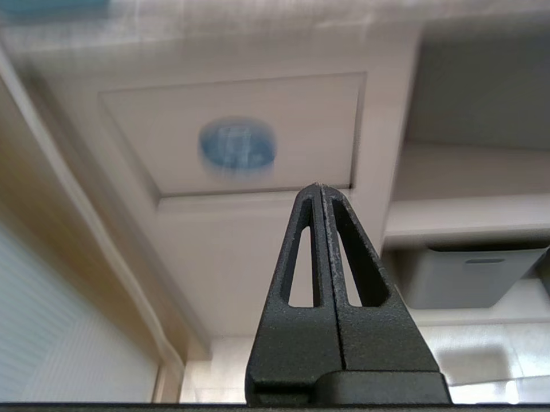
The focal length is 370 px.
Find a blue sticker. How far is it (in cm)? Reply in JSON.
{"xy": [235, 138], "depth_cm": 48.9}
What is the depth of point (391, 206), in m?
0.71
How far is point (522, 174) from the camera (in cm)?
73.1
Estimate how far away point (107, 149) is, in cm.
48.4
